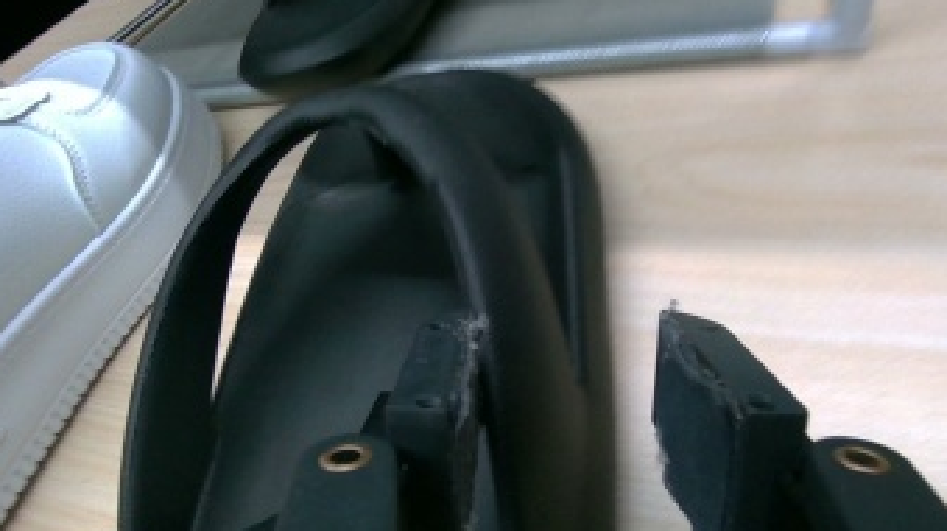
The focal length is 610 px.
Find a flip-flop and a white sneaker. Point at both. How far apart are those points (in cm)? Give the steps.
Flip-flop: pixel (384, 264), depth ≈ 19.9 cm
White sneaker: pixel (74, 157), depth ≈ 21.8 cm
Gap across the image ≈ 12.4 cm
Depth gap = 21.8 − 19.9 = 1.9 cm
Distance = √(gap across the image² + depth gap²) = √(12.4² + 1.9²) = 12.5 cm
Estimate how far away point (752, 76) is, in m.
0.224
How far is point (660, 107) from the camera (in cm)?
22.7
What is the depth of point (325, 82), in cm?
26.3
